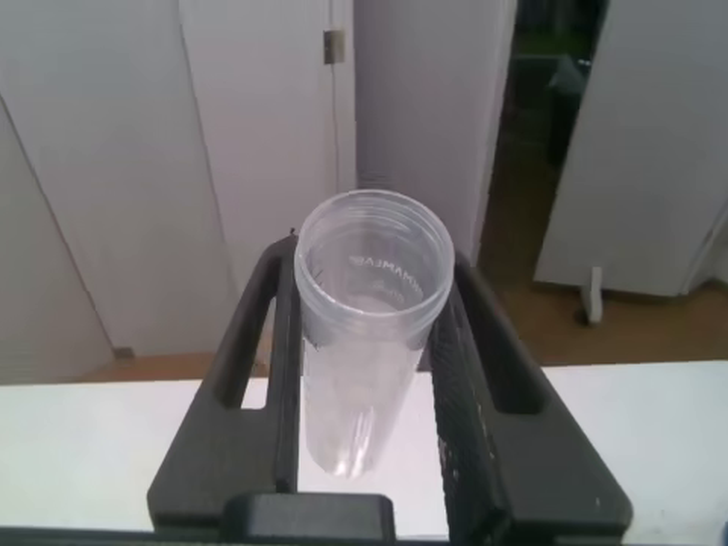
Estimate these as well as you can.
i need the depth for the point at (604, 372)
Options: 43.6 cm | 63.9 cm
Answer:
43.6 cm
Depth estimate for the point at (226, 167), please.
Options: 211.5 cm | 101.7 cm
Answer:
101.7 cm
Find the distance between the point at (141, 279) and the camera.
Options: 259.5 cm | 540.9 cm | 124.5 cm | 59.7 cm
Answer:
124.5 cm
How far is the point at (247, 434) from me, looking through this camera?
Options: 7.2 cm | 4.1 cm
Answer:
7.2 cm
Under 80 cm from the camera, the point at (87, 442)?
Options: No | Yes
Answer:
Yes
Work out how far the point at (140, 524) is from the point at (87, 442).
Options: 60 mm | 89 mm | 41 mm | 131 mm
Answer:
89 mm
